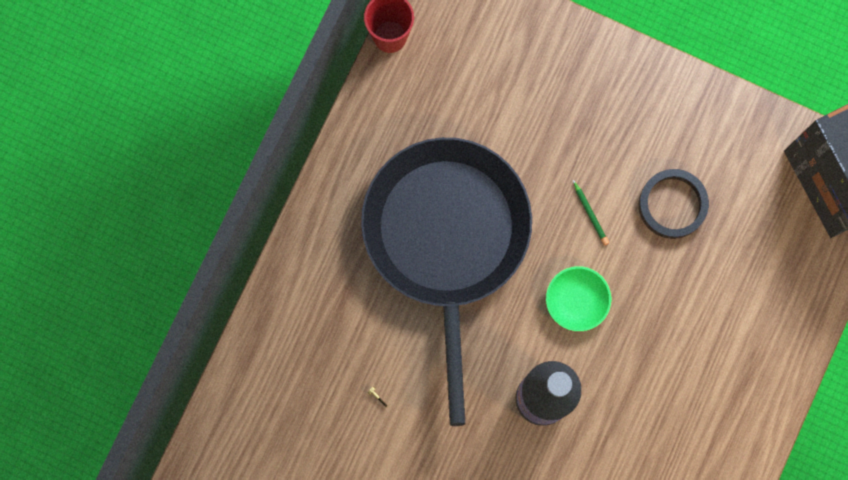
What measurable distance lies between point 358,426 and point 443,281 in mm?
237

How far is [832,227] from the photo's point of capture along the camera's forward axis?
99.17 inches

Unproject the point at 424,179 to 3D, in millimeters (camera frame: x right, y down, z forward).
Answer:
(1, -86, 2559)

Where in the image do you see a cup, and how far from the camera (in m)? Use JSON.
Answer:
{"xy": [389, 23], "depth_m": 2.593}

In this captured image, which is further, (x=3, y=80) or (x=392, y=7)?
(x=3, y=80)

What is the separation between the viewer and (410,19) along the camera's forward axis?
2.513m

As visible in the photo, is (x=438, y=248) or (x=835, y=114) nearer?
(x=835, y=114)

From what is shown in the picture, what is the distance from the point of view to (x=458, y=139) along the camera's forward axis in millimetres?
2526

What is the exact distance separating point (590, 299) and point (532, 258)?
10.1 centimetres

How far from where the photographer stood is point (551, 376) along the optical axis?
222.2 cm

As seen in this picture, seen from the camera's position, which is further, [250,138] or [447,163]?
[250,138]

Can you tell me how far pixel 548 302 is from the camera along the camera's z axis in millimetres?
2511

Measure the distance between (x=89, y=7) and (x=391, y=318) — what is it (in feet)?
3.891

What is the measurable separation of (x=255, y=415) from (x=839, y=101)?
56.54 inches

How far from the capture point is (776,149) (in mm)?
2573

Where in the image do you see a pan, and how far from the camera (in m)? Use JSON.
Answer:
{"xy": [447, 232], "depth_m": 2.548}

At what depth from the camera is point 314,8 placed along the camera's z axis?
3405mm

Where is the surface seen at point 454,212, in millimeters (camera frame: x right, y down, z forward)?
(43, -39, 2553)

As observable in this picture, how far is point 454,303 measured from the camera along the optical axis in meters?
2.492
